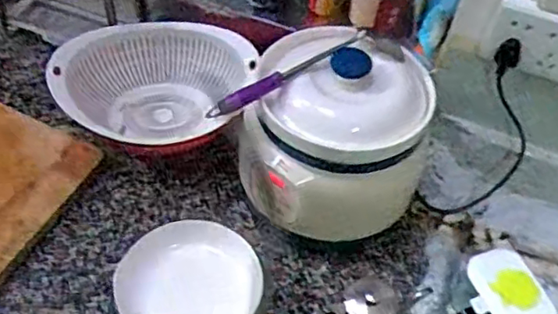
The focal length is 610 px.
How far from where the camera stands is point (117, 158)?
854mm

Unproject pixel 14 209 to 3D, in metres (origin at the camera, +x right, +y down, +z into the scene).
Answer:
(-0.336, 0.067, 0.790)

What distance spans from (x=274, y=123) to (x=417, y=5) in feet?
1.018

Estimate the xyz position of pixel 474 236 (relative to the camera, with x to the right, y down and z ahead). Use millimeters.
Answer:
(277, 112, 858)

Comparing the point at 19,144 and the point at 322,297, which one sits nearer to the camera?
the point at 322,297

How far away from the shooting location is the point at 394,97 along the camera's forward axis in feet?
2.335

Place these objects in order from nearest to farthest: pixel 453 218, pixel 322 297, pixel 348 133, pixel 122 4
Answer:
pixel 348 133 → pixel 322 297 → pixel 453 218 → pixel 122 4

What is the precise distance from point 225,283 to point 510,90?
1.425 ft

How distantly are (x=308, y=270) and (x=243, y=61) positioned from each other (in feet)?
1.018

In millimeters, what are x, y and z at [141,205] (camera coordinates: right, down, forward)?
(-183, 65, 823)

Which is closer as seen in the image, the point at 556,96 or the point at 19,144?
the point at 556,96

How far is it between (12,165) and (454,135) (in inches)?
24.07

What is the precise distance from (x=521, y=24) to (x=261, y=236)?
1.339ft

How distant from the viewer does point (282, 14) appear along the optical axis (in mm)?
886

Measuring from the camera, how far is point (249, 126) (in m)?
0.699

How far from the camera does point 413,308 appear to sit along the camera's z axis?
75.3cm

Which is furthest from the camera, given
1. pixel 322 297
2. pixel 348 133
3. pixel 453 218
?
pixel 453 218

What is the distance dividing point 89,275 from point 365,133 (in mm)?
378

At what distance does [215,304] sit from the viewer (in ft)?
2.382

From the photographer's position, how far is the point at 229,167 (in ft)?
2.826

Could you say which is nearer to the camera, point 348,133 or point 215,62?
point 348,133

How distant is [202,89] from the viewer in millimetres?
920

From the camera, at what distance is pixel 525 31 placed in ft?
2.339
